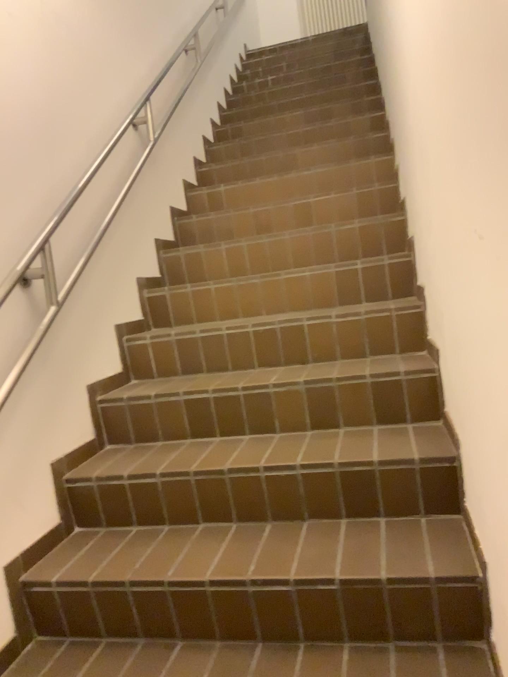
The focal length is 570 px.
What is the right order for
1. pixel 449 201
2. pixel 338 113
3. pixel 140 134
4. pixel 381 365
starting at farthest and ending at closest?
1. pixel 338 113
2. pixel 140 134
3. pixel 381 365
4. pixel 449 201

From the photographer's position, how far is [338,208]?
9.21ft

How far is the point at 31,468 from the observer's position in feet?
5.33

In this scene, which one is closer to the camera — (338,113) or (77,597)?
(77,597)

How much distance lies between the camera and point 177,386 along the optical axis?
203 cm

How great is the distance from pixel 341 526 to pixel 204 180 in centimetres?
245

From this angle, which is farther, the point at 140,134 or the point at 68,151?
the point at 140,134

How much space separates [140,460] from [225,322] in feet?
2.16

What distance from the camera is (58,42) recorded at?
80.1 inches

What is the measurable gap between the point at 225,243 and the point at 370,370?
124 cm

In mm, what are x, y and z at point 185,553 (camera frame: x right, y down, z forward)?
(-181, 592, 1517)

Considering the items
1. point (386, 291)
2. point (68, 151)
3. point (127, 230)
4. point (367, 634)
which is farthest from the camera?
point (127, 230)

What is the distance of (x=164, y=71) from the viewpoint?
3.12m

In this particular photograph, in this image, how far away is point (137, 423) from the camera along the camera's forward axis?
1992 mm

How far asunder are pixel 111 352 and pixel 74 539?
0.75 metres

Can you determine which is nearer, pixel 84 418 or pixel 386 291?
pixel 84 418

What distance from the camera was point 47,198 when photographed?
1868 millimetres

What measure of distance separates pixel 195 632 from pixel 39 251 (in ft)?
3.91

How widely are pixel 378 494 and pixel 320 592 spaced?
0.34 m

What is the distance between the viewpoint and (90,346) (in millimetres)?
2027

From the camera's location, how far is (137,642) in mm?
1464

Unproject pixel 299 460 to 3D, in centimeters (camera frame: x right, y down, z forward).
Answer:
(13, 37, 162)

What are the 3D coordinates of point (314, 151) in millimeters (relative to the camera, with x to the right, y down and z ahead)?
(378, -1098, 3455)
